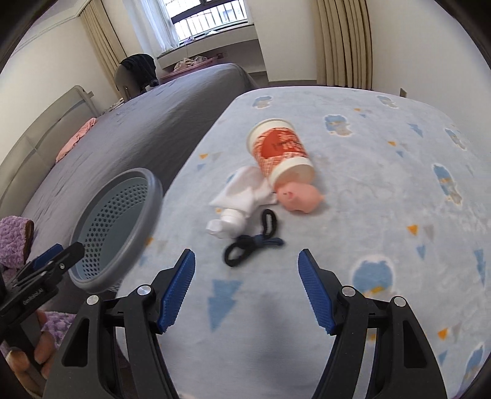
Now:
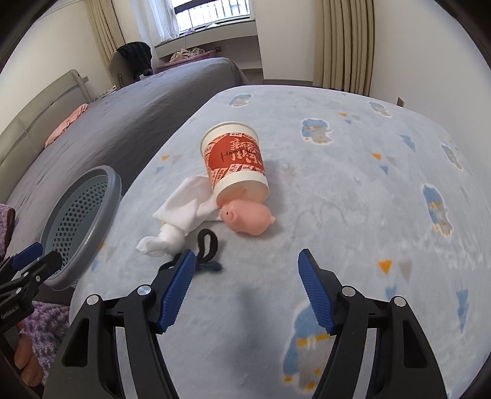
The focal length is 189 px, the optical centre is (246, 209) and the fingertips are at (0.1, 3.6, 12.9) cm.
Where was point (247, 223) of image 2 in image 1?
[303, 200]
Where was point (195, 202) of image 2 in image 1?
[250, 188]
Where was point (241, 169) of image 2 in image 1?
[294, 155]
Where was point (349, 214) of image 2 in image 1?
[379, 191]
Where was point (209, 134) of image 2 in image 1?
[256, 130]
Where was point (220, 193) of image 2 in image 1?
[278, 177]
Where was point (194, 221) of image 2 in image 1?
[254, 204]
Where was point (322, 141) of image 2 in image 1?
[345, 133]
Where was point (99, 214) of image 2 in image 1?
[144, 212]
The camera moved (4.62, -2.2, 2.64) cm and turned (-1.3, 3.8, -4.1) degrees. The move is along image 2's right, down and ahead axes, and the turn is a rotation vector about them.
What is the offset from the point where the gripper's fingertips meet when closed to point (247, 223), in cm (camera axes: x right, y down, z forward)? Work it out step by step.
Match in image 1: (303, 200)
Lens distortion: small
Corrected for the turn = (303, 200) rotated by (1.3, -3.8, 4.1) degrees = (290, 199)
Parallax in x = 290 - 247 = 43 px
Pixels from centre = 290 - 246 = 44 px
Depth = (focal length × move right - pixels from centre × move ahead) / parallax = (189 × 4.62 - 44 × 2.64) / 43 = (873.18 - 116.16) / 43 = 757.02 / 43 = 17.6 cm
Right of the camera = (x - centre x) × depth / focal length = (247 - 246) × 17.6 / 189 = 0.1 cm
Down from the camera = (y - centre y) × depth / focal length = (223 - 209) × 17.6 / 189 = 1.3 cm
Offset = (right, down, depth) - fingertips = (0.1, 1.3, 17.6) - (0.1, 3.6, 12.9) = (0.0, -2.3, 4.7) cm
Between the fingers? no
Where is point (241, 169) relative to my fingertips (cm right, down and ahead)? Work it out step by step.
Match in image 1: (294, 155)
Lens distortion: small
Corrected for the turn = (294, 155) rotated by (1.3, -3.8, 4.1) degrees = (285, 154)
Parallax in x = 285 - 241 = 44 px
Pixels from centre = 285 - 246 = 39 px
Depth = (focal length × move right - pixels from centre × move ahead) / parallax = (189 × 4.62 - 39 × 2.64) / 44 = (873.18 - 102.96) / 44 = 770.22 / 44 = 17.5 cm
Right of the camera = (x - centre x) × depth / focal length = (241 - 246) × 17.5 / 189 = -0.5 cm
Down from the camera = (y - centre y) × depth / focal length = (169 - 209) × 17.5 / 189 = -3.7 cm
Offset = (right, down, depth) - fingertips = (-0.5, -3.7, 17.5) - (0.1, 3.6, 12.9) = (-0.6, -7.3, 4.6) cm
Between the fingers? no
